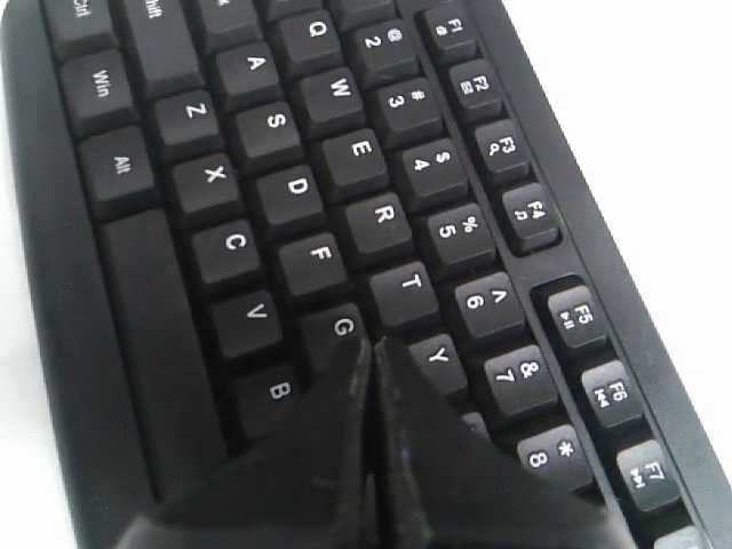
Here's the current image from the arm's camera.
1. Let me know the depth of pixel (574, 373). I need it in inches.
5.2 inches.
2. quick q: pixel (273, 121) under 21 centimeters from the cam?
Yes.
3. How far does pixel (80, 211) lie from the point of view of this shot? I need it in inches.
5.6 inches.
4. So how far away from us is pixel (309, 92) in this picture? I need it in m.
0.149 meters.
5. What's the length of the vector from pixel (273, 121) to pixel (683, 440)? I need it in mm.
125 millimeters.
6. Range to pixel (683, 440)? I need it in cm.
13.2 centimeters.
